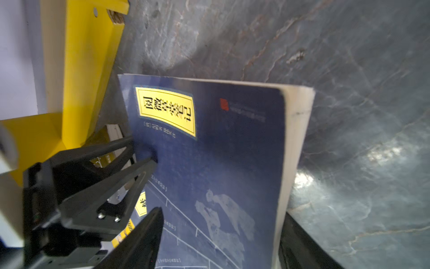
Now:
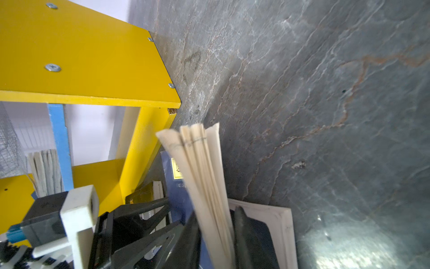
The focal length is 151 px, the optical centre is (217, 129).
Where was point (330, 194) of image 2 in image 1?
[328, 84]
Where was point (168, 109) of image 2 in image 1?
[111, 14]
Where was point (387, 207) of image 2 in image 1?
[390, 82]
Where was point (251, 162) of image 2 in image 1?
[234, 69]
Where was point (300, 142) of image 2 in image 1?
[302, 24]
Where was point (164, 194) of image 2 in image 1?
[124, 136]
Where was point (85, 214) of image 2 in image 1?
out of view
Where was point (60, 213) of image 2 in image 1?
out of view
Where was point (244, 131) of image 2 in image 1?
[226, 27]
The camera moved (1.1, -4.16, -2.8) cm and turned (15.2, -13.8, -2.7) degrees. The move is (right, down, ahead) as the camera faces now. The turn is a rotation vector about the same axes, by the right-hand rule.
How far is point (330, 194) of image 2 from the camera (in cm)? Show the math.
In image 1: (328, 84)
Lens distortion: small
Corrected for the turn = (328, 84) rotated by (-15.2, 13.8, 2.7) degrees = (392, 127)
Parallax in y = 127 − 194 = -67 px
Pixels from centre = 127 − 129 = -2 px
Depth = (focal length × move down − pixels from centre × move ahead) / parallax = (151 × (-4.16) − (-2) × (-2.8)) / (-67) = (-628.16 − 5.6) / (-67) = -633.76 / (-67) = 9.5 cm
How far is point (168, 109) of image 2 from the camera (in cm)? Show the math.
In image 1: (111, 14)
Lens distortion: small, but non-square pixels can throw off triangulation
Depth by eye ≈ 24.6 cm
